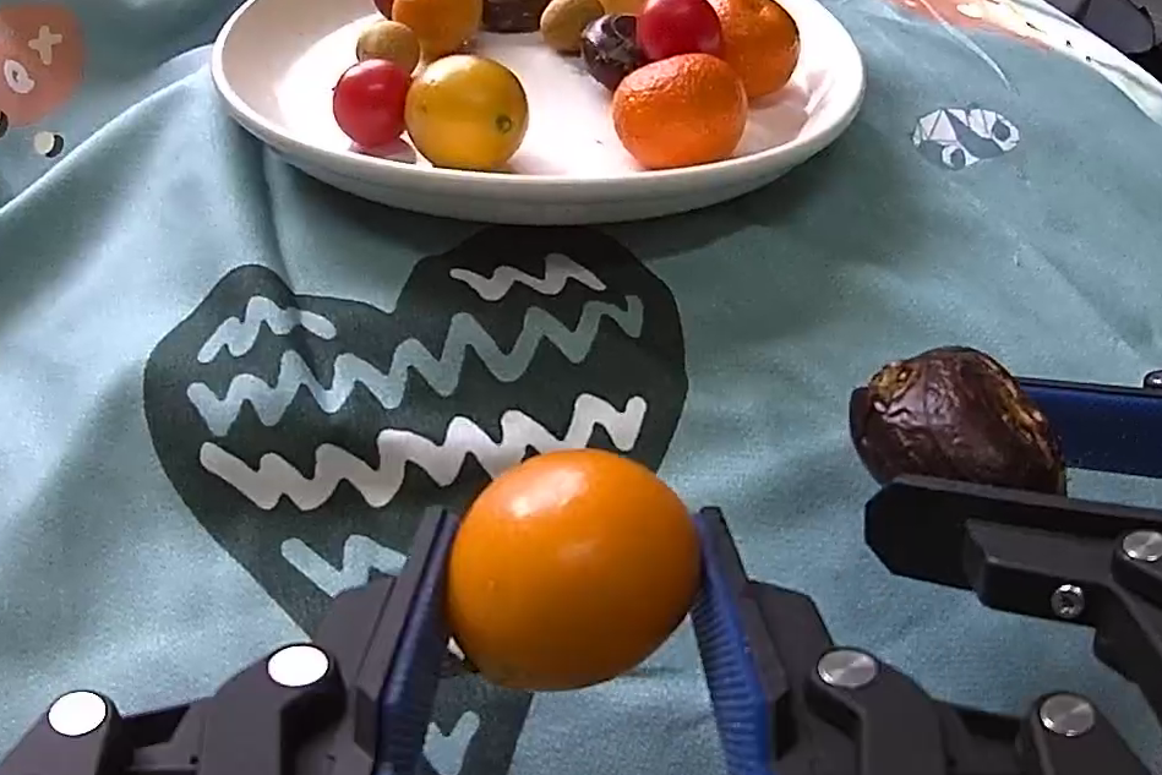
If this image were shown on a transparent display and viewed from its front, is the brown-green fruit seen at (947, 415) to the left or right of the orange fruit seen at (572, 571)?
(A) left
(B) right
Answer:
(B)
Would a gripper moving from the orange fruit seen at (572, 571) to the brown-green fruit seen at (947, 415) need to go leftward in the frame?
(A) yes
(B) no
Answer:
(B)
